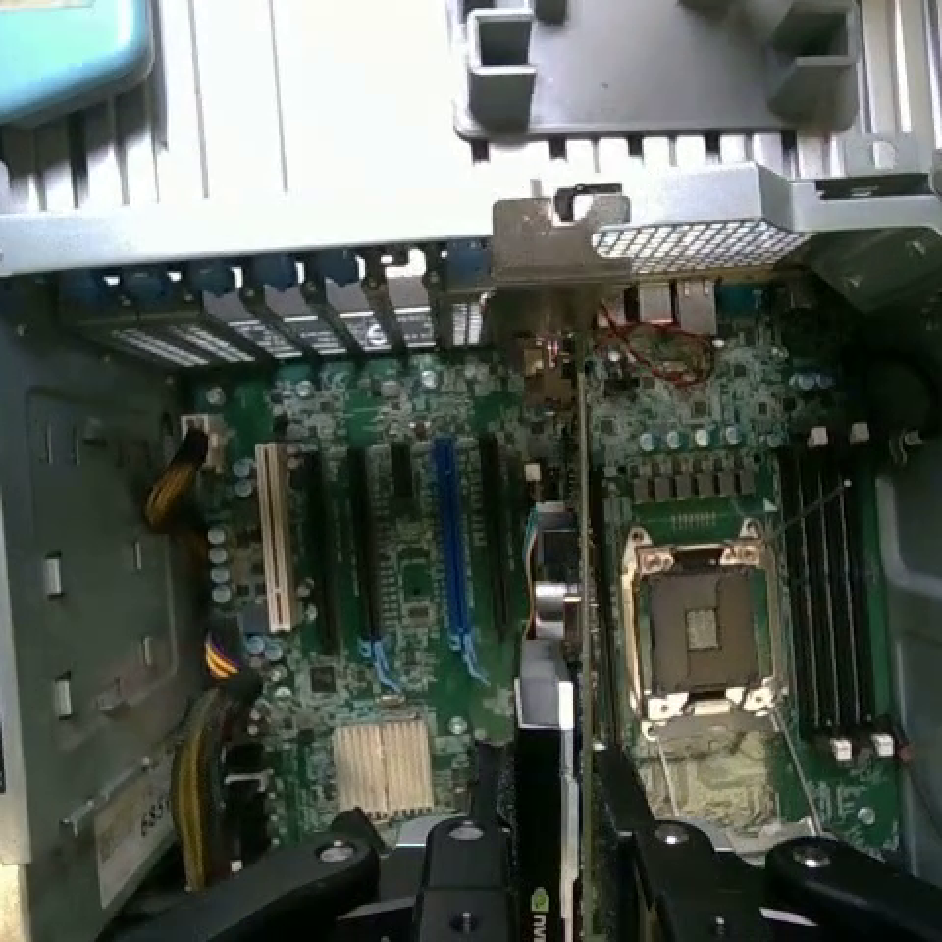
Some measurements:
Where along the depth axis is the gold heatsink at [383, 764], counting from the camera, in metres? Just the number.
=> 0.36
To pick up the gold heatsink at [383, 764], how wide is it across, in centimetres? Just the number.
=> 4
